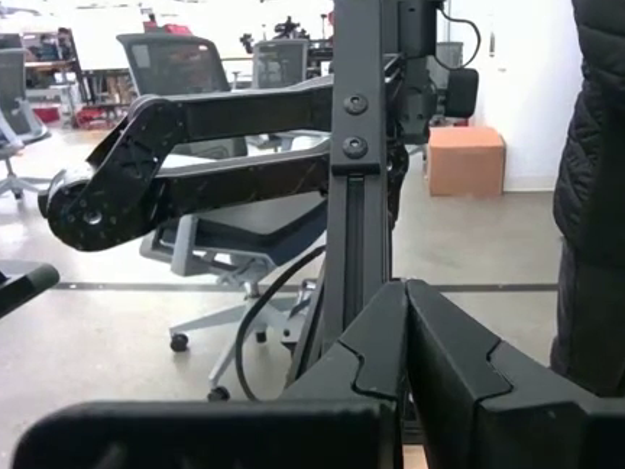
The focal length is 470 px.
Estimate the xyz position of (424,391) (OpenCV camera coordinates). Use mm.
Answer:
(21, 29, 84)

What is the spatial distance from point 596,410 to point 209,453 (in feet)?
0.096

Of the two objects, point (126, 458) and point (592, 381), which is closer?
point (126, 458)

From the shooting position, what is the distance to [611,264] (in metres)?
0.663

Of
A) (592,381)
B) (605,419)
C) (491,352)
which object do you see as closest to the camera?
(605,419)

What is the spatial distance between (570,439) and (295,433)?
2.2cm

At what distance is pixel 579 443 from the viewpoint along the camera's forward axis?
34 mm

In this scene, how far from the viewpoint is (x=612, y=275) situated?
67.3 centimetres

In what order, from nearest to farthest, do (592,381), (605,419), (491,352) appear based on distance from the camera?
1. (605,419)
2. (491,352)
3. (592,381)

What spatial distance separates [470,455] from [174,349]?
1723 mm

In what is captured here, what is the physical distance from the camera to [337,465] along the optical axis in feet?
0.114

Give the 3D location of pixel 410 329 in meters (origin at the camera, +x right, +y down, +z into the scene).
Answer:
(0.019, 0.018, 0.088)

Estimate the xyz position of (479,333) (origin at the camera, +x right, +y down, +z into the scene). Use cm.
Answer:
(2.7, 1.6, 7.3)

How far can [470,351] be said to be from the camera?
0.068 m

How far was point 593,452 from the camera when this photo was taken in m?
0.033

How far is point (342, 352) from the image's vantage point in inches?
2.79

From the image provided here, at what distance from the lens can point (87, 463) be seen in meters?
0.037

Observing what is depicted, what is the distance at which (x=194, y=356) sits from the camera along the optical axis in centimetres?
162.2

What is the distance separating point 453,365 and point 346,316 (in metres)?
0.109

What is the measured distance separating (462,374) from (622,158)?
0.690 metres

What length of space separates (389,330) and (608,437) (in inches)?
1.81

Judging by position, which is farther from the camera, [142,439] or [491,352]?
[491,352]
